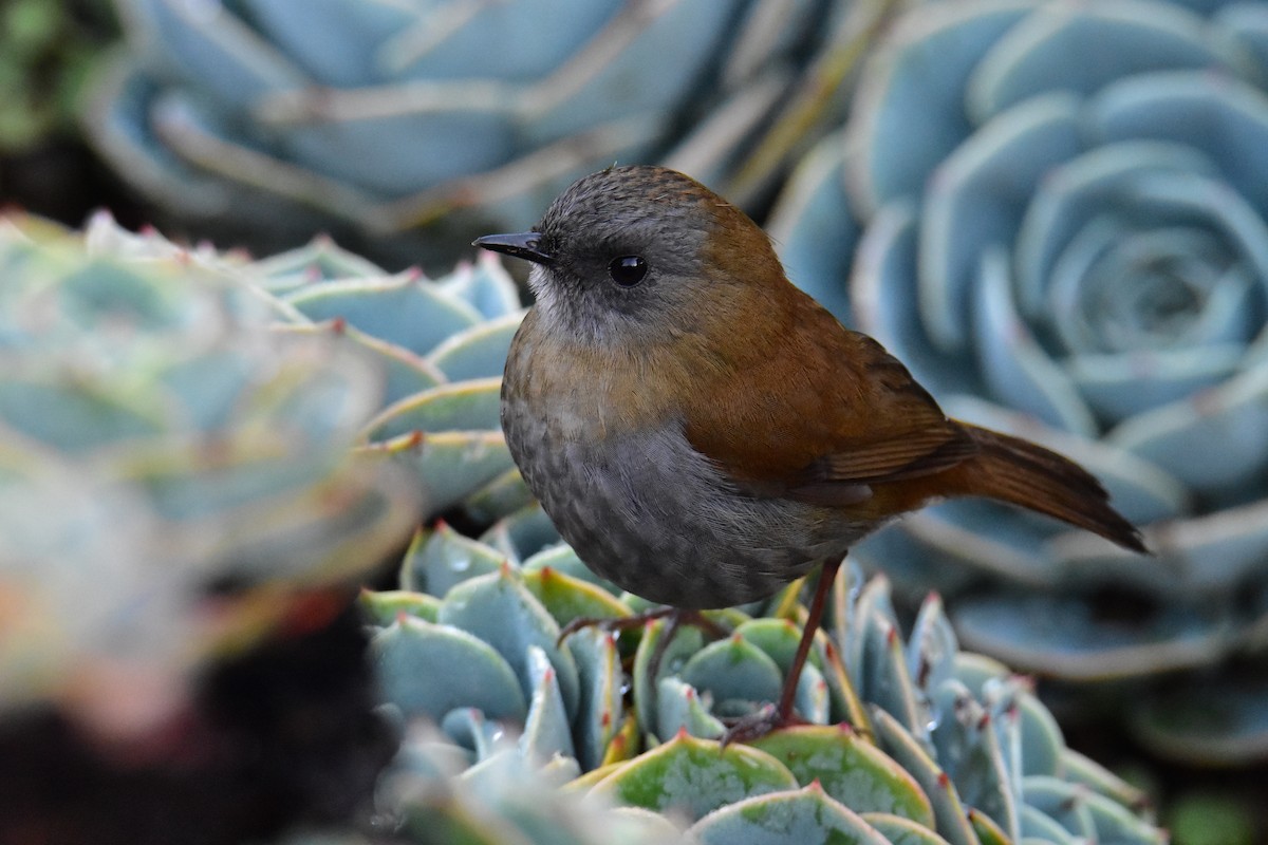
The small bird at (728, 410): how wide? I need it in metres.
It measures about 0.065 metres.
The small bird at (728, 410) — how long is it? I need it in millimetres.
It's about 138 millimetres long.
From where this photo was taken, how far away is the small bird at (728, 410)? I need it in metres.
Looks like 0.431 metres.
